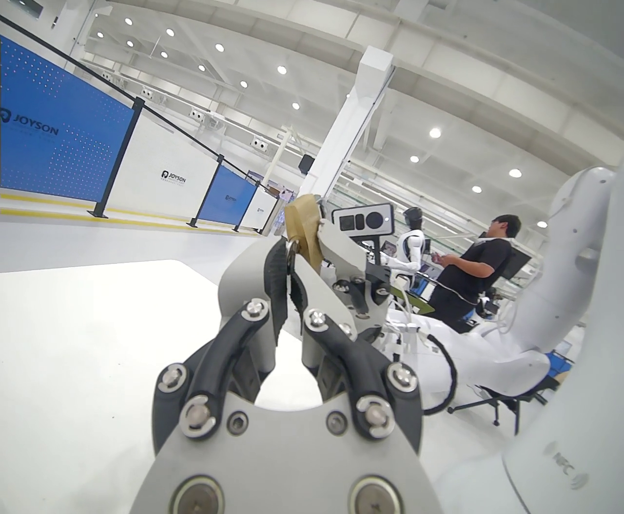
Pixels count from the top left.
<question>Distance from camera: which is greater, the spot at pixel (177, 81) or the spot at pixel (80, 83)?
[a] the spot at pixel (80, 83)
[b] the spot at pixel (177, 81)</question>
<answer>b</answer>
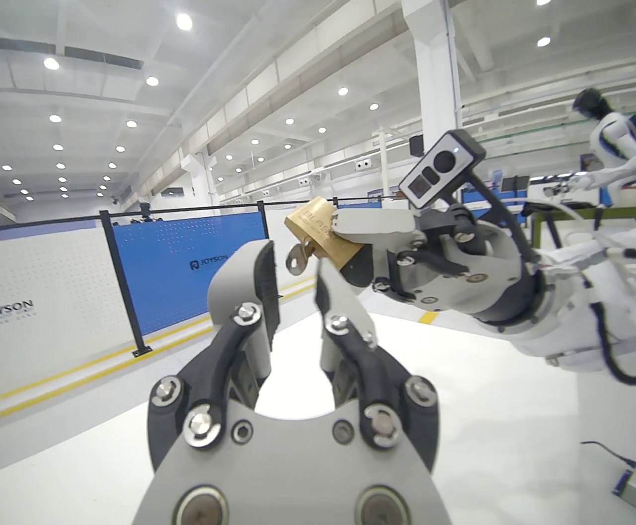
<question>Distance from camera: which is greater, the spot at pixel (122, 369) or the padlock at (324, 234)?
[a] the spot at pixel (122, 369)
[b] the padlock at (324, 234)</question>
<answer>a</answer>
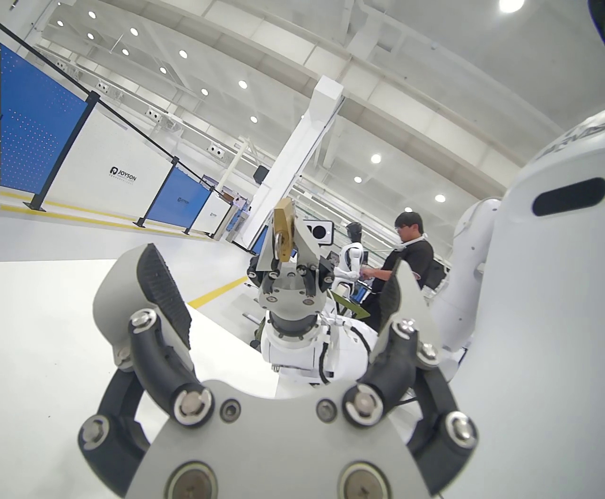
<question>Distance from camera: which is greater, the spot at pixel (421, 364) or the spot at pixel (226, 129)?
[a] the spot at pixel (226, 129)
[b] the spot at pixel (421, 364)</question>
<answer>a</answer>
